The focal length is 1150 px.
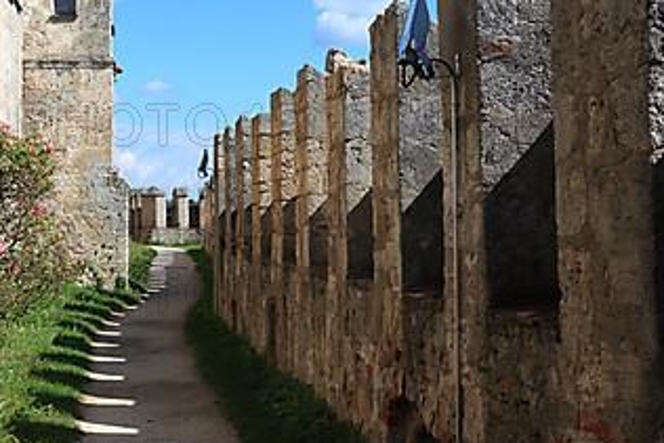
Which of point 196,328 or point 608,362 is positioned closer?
point 608,362

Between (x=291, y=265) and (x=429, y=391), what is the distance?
228 inches

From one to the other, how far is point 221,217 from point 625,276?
17.1 m

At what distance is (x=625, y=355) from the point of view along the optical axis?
13.9 feet

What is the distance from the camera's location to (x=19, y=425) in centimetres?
856

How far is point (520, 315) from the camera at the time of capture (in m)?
5.40

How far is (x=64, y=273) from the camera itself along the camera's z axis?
17615 mm

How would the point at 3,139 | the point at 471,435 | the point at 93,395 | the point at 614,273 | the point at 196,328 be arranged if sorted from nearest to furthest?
the point at 614,273 < the point at 471,435 < the point at 93,395 < the point at 3,139 < the point at 196,328

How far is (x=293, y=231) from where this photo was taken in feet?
42.1

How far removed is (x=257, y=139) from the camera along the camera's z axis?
15.2 metres

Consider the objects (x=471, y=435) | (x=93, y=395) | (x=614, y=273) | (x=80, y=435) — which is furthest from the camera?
(x=93, y=395)

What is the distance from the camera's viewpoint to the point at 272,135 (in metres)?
14.1

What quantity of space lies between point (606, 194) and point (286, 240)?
28.6 feet

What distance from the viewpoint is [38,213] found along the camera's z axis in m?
15.2

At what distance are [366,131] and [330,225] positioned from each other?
949 mm

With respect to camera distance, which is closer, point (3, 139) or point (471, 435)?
point (471, 435)

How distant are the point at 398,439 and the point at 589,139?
3.45m

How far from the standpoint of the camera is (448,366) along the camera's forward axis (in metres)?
6.41

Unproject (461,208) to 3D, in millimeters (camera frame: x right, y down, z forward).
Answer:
(673, -68, 6151)

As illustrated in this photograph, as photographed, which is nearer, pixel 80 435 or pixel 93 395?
pixel 80 435

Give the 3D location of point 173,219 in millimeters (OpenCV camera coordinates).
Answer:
(-6071, -74, 43895)

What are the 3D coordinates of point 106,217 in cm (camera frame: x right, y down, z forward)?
(-464, -8, 2346)

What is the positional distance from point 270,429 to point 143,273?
1878cm
